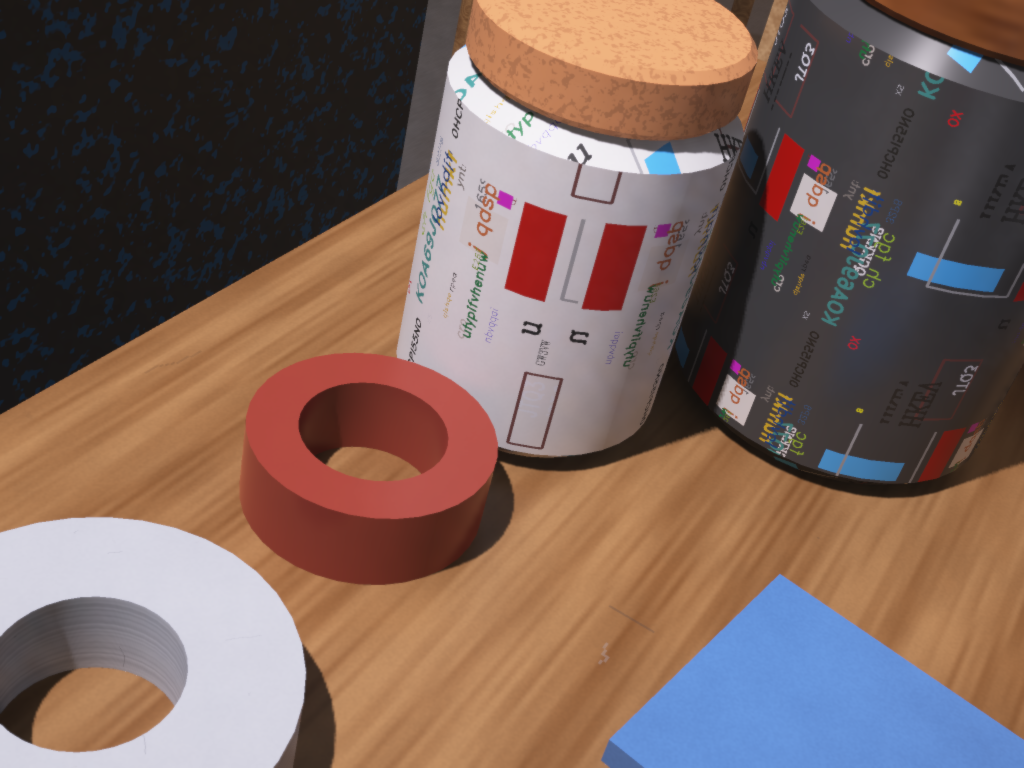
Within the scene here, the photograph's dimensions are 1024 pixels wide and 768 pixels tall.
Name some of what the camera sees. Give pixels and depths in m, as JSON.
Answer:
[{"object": "jar", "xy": [573, 209], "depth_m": 0.257}]

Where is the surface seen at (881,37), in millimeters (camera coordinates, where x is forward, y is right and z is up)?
(261, 76, 71)

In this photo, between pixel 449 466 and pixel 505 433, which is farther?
pixel 505 433

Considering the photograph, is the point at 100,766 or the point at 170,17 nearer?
the point at 100,766

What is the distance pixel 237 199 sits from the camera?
56.5 centimetres

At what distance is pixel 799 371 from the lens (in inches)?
11.86

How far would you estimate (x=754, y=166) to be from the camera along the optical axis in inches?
11.77

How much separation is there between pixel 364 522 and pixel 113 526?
4.7cm

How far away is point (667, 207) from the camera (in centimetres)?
26.1

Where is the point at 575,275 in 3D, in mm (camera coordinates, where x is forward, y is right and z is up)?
(266, 13, 23)

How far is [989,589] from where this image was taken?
0.985 feet

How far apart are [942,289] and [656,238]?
0.066 m

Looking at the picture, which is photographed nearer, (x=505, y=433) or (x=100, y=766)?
(x=100, y=766)

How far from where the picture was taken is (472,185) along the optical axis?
26.6cm

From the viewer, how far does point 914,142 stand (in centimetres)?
26.3

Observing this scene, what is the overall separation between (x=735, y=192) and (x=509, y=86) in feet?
0.260

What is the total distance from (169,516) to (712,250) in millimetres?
147

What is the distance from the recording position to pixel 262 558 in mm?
262
